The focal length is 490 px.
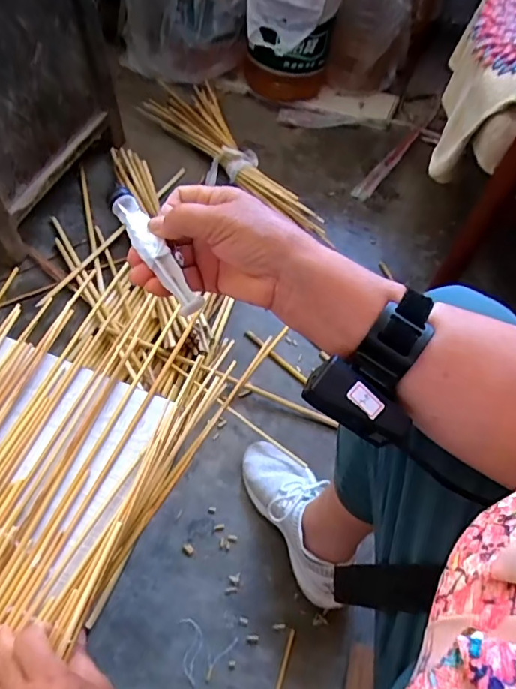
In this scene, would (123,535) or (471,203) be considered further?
(471,203)

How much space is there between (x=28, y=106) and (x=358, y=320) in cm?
85.0

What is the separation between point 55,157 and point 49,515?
0.781 metres

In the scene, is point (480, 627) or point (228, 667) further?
point (228, 667)

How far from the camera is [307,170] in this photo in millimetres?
1144

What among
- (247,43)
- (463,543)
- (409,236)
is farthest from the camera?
(247,43)

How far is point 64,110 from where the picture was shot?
3.212 ft

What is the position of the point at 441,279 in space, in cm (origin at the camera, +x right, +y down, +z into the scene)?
(37.8, -13.4, 100.2)

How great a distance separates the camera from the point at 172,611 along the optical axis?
2.302ft

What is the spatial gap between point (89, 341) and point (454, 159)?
0.700 meters

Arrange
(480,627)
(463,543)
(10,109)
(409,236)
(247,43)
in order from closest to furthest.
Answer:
(480,627) → (463,543) → (10,109) → (409,236) → (247,43)

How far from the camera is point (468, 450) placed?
13.15 inches

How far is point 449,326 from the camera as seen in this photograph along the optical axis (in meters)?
0.326

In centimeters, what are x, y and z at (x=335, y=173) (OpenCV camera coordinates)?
(18.9, -41.6, 118.4)

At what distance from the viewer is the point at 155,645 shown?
677mm

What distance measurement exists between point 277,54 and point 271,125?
166 millimetres

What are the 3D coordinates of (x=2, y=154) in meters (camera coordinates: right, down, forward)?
(-0.452, -0.335, 0.860)

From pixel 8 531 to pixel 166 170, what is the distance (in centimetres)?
94.8

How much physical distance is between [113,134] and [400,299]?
103.4 centimetres

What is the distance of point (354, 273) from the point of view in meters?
0.329

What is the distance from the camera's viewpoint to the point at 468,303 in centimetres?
43.8

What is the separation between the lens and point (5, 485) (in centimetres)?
47.3

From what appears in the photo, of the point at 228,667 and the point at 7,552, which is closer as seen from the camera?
the point at 7,552
